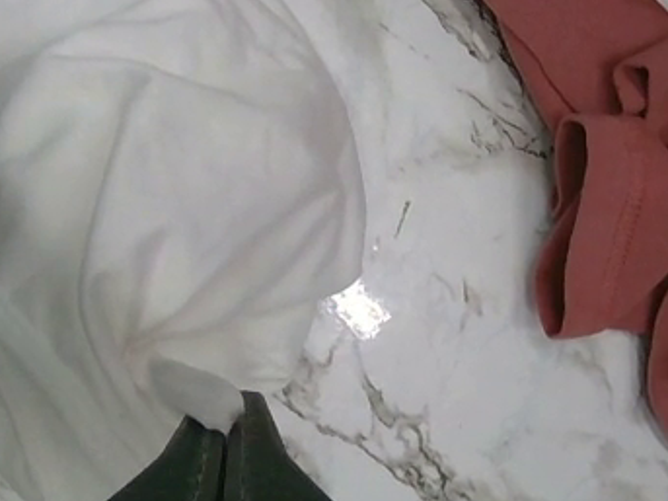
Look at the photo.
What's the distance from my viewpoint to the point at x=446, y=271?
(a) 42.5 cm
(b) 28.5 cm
b
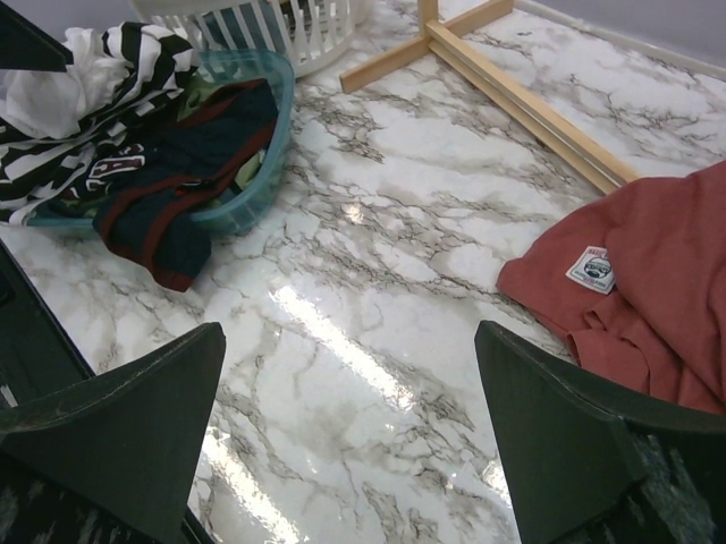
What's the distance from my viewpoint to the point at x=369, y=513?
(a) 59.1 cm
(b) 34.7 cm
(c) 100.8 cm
b
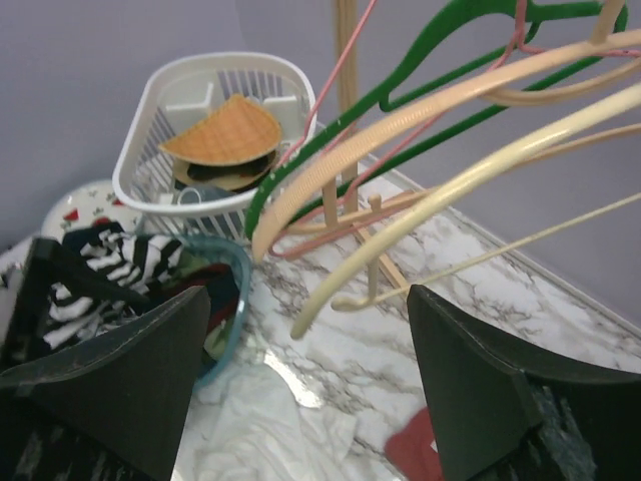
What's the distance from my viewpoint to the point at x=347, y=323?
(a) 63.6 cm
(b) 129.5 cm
a
